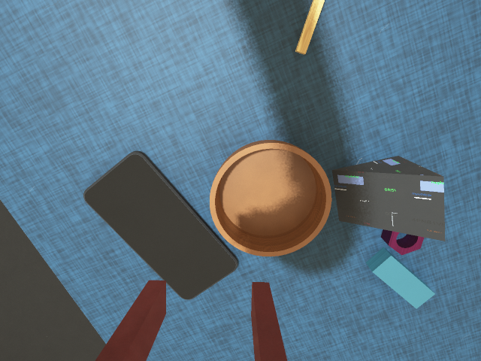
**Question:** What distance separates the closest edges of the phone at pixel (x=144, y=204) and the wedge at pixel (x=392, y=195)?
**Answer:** ~11.0 centimeters.

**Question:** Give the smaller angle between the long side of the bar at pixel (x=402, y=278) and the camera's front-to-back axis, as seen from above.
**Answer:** ~49°.

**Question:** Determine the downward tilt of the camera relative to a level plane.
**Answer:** ~72°.

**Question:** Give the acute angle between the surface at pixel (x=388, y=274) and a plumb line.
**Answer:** ~90°.

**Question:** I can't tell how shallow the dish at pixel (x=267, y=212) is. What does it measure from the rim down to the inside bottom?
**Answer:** ~2.7 centimeters.

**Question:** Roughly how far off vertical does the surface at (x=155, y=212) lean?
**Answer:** ~90°.

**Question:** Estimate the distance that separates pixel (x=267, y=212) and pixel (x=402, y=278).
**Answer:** ~15.3 centimeters.

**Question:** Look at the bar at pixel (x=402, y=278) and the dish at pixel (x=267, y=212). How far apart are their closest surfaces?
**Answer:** ~8.1 centimeters.

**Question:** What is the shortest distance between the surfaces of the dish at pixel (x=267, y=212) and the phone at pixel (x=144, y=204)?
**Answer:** ~1.7 centimeters.

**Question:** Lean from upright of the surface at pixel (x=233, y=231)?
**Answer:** ~5°.

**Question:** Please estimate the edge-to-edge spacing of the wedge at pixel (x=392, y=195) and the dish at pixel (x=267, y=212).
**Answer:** ~1.4 centimeters.

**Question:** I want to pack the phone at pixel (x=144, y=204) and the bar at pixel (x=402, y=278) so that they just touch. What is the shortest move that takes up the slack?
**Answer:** ~13.4 centimeters.

